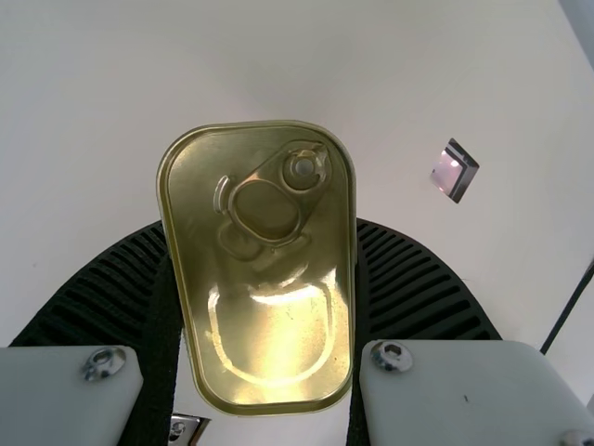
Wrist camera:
Q: What's the z-distance of pixel <38, 101> from the camera?
1) 38.0 inches
2) 18.3 inches
3) 8.8 inches
4) 79.1 inches
A: 3
Q: What's the z-distance of pixel <6, 139> from the camera?
1) 18.8 inches
2) 8.7 inches
A: 2
Q: What's the z-distance of pixel <53, 263> from the camera?
1) 9.8 inches
2) 18.4 inches
3) 65.4 inches
4) 34.7 inches
A: 1
Q: What's the z-distance of pixel <404, 149> from the camera?
1) 14.1 inches
2) 7.1 inches
A: 1
Q: What's the z-distance of pixel <175, 22> from the camera?
1) 17.8 inches
2) 5.2 inches
3) 9.6 inches
A: 3
Q: What's the z-distance of pixel <295, 381> from the camera?
1) 7.8 inches
2) 13.9 inches
3) 2.4 inches
4) 4.3 inches
A: 4
